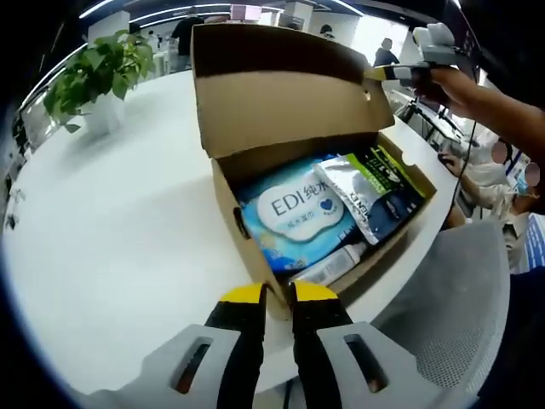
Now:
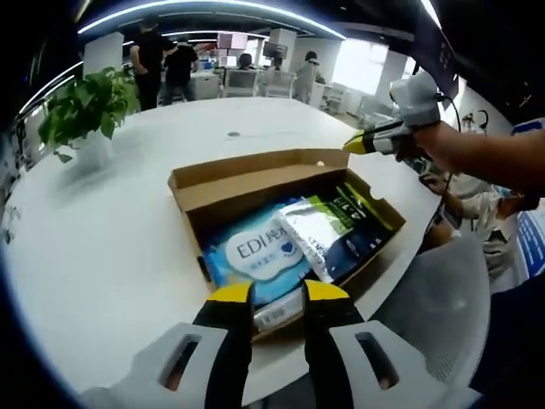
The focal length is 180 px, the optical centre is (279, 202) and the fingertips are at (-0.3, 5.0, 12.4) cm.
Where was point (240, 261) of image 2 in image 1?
[275, 218]
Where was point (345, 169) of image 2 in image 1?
[377, 133]
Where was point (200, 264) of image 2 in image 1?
[236, 218]
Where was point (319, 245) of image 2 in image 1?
[361, 203]
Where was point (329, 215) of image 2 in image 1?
[367, 174]
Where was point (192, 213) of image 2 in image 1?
[223, 162]
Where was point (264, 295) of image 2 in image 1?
[302, 257]
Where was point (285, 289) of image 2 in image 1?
[325, 251]
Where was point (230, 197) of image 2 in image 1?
[266, 145]
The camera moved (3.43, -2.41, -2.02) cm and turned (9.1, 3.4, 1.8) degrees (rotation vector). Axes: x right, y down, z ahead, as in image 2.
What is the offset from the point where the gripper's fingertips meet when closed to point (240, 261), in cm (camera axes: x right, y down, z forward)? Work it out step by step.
Match in image 1: (275, 218)
Lens distortion: too large to triangulate
Estimated depth ≈ 21.5 cm
Right of the camera ≈ -4.9 cm
Down from the camera ≈ 7.3 cm
From the fingertips = (right, down, depth) - fingertips = (-4.9, 7.3, 21.5) - (-0.3, 5.0, 12.4) = (-4.6, 2.3, 9.1) cm
Between the fingers? no
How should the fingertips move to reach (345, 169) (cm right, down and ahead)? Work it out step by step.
Match in image 1: (377, 133)
Lens distortion: too large to triangulate
Estimated depth ≈ 32.5 cm
Right of the camera ≈ 12.7 cm
Down from the camera ≈ -6.3 cm
From the fingertips = (right, down, depth) - fingertips = (12.7, -6.3, 32.5) - (-0.3, 5.0, 12.4) = (13.0, -11.3, 20.1) cm
Between the fingers? no
